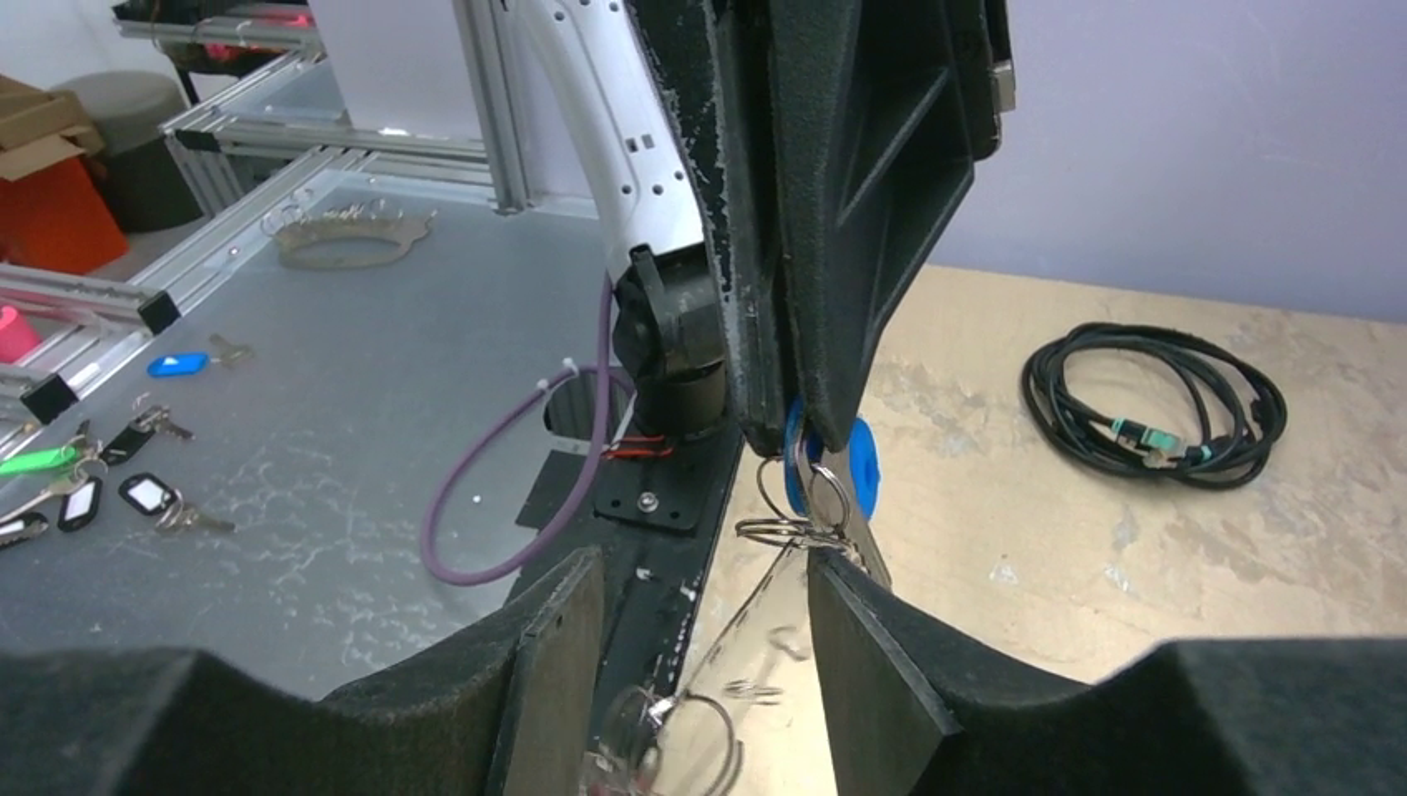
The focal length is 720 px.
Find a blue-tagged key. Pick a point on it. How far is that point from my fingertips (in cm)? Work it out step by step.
Where the fingertips would meet: at (705, 584), depth ≈ 14.6 cm
Blue-tagged key: at (168, 365), depth ≈ 57.5 cm
Ahead = object depth - fingertip depth = 57.5 - 14.6 = 42.9 cm
Right of the fingertips ≈ -44.0 cm
Down from the fingertips ≈ -6.9 cm
Distance = sqrt(ahead^2 + right^2 + down^2) = sqrt(42.9^2 + (-44.0)^2 + (-6.9)^2) = 61.8 cm
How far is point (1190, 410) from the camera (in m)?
0.55
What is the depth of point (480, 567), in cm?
44.7
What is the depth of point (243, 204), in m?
0.76
